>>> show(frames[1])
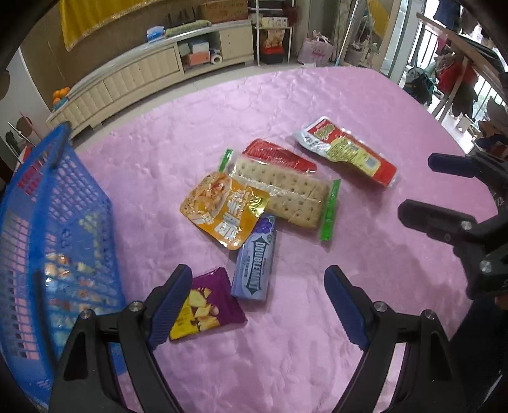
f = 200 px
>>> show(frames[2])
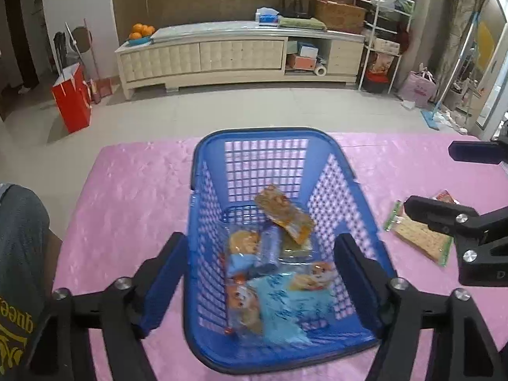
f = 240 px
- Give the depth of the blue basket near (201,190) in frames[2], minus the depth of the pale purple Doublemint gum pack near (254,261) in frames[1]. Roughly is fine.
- 8 centimeters
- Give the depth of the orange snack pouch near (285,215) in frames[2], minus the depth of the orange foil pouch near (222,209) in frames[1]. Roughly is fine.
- 14 centimeters
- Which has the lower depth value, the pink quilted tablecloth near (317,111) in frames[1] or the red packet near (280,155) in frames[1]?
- the red packet
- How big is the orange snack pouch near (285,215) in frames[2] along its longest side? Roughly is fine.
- about 9 centimeters
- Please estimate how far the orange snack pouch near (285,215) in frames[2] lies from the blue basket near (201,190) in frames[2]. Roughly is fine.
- about 13 centimeters
